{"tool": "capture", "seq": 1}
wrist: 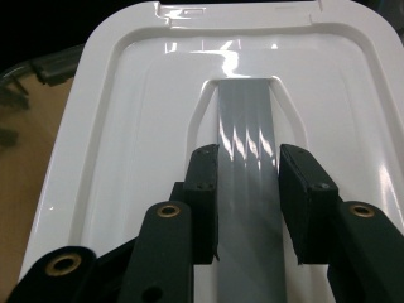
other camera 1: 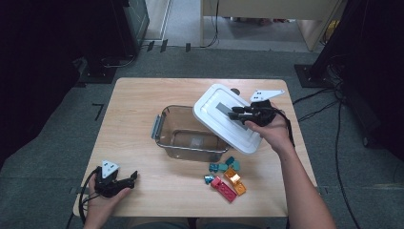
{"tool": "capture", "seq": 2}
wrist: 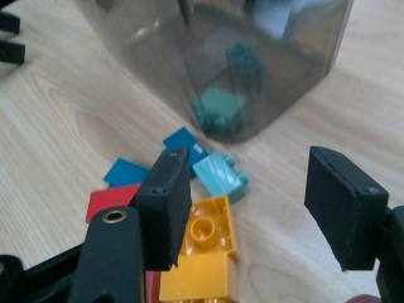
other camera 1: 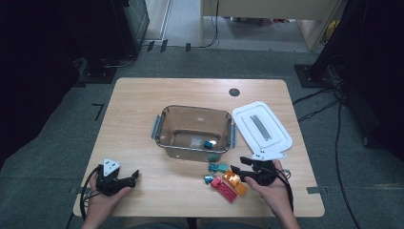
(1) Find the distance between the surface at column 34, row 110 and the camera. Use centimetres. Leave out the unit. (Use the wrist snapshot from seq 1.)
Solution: 28.1
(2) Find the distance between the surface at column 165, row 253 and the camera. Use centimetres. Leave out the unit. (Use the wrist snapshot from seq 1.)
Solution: 5.7
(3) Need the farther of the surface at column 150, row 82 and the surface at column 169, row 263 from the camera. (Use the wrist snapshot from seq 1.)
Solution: surface at column 150, row 82
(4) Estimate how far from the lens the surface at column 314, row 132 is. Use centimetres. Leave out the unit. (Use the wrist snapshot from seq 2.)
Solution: 18.4
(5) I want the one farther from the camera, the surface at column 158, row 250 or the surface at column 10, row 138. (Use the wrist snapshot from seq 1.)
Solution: surface at column 10, row 138
